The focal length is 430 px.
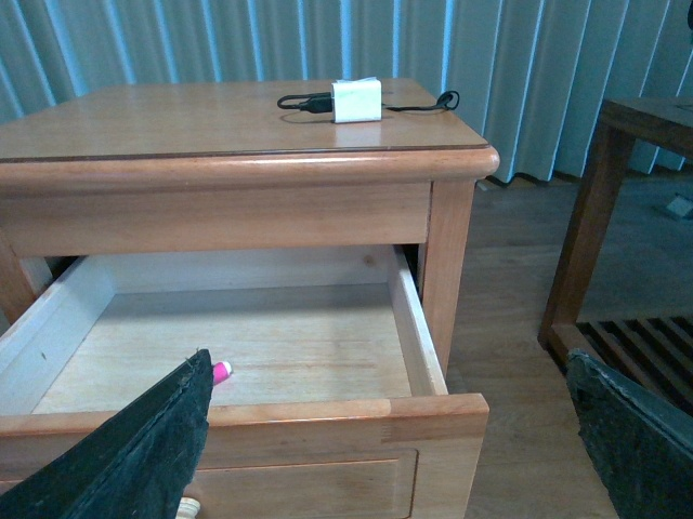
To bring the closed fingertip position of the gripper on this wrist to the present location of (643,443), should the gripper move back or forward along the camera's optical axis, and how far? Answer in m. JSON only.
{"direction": "back", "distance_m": 0.025}

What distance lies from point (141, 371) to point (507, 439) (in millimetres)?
558

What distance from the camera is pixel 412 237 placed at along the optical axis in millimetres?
394

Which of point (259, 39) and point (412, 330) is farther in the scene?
point (259, 39)

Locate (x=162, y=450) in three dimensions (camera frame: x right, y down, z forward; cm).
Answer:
(-3.4, 3.4, 7.9)

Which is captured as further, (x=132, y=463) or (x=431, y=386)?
(x=431, y=386)

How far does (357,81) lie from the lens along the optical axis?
42.2 cm

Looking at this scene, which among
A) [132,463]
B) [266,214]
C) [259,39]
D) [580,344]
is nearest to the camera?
[132,463]

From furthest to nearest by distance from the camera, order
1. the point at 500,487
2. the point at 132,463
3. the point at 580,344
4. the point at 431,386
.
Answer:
1. the point at 580,344
2. the point at 500,487
3. the point at 431,386
4. the point at 132,463

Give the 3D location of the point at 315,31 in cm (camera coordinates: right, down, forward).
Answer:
(-10.1, -73.7, 135.1)

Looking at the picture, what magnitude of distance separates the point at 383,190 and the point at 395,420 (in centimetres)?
19.6

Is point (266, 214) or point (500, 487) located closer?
point (266, 214)

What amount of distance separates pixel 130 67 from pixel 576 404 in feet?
5.025

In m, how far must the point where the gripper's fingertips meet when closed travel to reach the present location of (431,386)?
0.218

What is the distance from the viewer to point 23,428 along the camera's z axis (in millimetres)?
238

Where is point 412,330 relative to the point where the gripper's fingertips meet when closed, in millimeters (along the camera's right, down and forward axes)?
(48, 35, 275)

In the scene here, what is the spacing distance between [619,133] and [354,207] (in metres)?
0.516

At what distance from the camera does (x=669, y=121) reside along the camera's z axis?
0.545 metres

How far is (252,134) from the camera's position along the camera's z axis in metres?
0.393

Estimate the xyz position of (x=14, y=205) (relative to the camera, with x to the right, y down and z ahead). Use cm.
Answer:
(-27.8, -4.9, 35.6)

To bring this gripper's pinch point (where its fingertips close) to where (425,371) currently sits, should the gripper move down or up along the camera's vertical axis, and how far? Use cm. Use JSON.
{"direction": "down", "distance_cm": 5.7}

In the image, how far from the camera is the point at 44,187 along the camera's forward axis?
340mm

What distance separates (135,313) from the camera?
0.495 m

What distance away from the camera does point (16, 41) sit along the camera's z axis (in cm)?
120.0

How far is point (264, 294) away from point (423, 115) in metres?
0.274

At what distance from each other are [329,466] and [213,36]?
1.384 meters

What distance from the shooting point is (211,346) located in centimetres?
44.7
